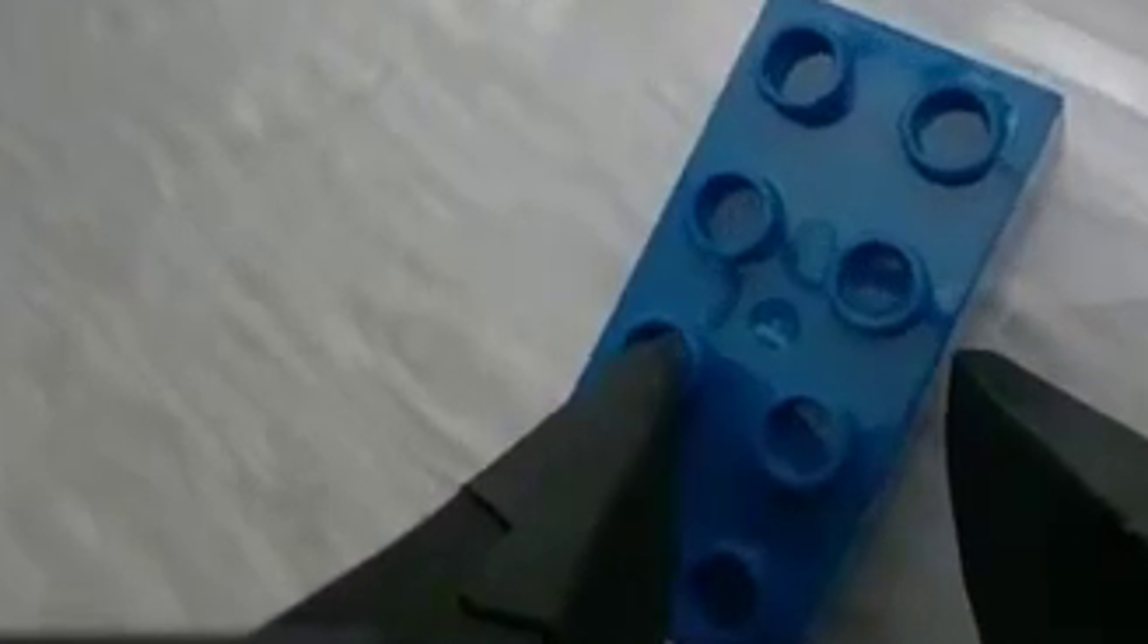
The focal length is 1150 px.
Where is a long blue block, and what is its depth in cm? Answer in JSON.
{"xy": [862, 166], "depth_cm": 10.9}
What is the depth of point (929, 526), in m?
0.12
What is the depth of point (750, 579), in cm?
10.5
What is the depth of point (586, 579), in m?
0.07
